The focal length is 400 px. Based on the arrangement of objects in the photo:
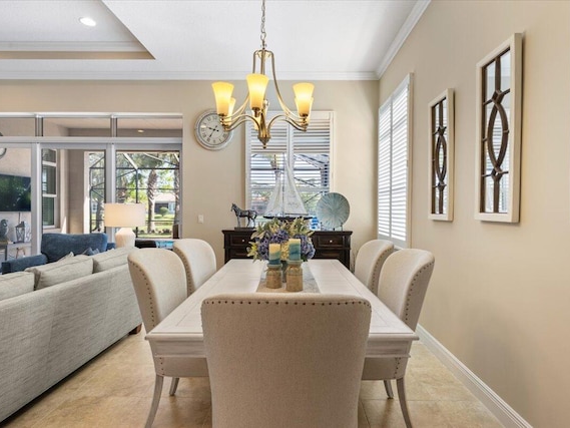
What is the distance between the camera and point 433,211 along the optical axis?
308 centimetres

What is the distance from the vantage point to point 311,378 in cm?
108

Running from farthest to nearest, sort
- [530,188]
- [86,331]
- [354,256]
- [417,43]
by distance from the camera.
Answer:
[354,256] > [417,43] > [86,331] > [530,188]

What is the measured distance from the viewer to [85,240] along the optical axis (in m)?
4.63

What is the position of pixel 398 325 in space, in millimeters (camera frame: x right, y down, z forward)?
(421, 413, 1465)

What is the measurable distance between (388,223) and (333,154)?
3.79ft

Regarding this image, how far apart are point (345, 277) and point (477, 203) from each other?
2.91 ft

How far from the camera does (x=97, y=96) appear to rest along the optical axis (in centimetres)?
511

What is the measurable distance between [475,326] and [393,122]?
2473 millimetres

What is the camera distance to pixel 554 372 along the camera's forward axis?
165cm

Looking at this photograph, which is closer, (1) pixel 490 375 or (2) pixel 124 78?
(1) pixel 490 375

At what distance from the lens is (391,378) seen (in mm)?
1763

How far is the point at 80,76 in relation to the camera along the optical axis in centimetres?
505

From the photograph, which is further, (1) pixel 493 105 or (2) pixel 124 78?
(2) pixel 124 78

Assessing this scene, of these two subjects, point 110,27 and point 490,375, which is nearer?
point 490,375

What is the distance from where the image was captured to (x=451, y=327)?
2757 mm

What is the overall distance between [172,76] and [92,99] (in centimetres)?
108

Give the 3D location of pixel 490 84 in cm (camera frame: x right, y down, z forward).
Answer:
(114, -72, 218)

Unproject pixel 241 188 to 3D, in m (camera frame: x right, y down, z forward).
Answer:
(-0.55, -0.32, 5.04)

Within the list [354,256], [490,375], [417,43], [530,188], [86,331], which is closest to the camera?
[530,188]

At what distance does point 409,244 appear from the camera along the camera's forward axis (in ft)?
11.8

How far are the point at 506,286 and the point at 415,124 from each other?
75.3 inches

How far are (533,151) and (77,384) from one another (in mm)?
2896
